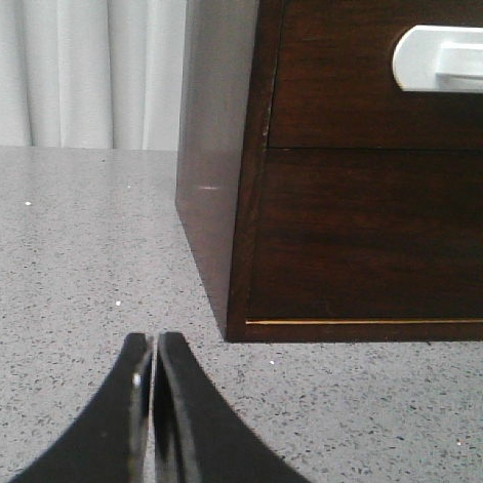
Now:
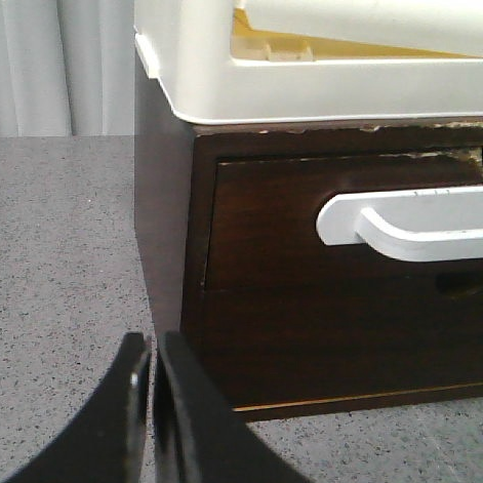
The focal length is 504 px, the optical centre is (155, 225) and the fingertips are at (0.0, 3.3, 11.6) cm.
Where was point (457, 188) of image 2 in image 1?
out of view
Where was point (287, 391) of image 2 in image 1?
[357, 302]
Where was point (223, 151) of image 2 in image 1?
out of view
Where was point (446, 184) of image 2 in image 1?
out of view
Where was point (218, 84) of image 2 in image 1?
out of view
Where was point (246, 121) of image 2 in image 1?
out of view
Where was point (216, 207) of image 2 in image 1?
[284, 32]
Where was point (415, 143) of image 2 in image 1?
out of view
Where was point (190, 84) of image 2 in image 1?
out of view
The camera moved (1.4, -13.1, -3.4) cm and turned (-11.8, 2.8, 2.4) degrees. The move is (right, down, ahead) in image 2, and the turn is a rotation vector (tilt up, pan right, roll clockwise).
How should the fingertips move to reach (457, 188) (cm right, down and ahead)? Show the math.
In image 1: out of view, so can't triangulate
Estimated depth ≈ 26.1 cm
Right of the camera ≈ 15.4 cm
Down from the camera ≈ -1.9 cm
Offset = (right, down, depth) - fingertips = (15.4, -1.9, 26.1) - (0.0, 3.3, 11.6) = (15.4, -5.2, 14.5) cm
Would closing now pinch that exact spot? no
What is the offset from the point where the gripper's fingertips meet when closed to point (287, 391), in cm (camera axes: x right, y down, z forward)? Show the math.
In image 1: (357, 302)
Lens distortion: small
With the camera's turn undone = (357, 302) rotated by (11.8, -2.8, -2.4) degrees = (328, 189)
Shift in y = 189 - 391 = -202 px
Pixels from centre = 189 - 225 = -36 px
Depth = (focal length * move down - pixels from centre * move ahead) / shift = (504 * (-13.1) - (-36) * (-3.4)) / (-202) = (-6602.4 - 122.4) / (-202) = -6724.8 / (-202) = 33.3 cm
Right of the camera ≈ 8.6 cm
Down from the camera ≈ 10.8 cm
Offset = (right, down, depth) - fingertips = (8.6, 10.8, 33.3) - (0.0, 3.3, 11.6) = (8.6, 7.5, 21.7) cm
Would closing now pinch that exact spot? no
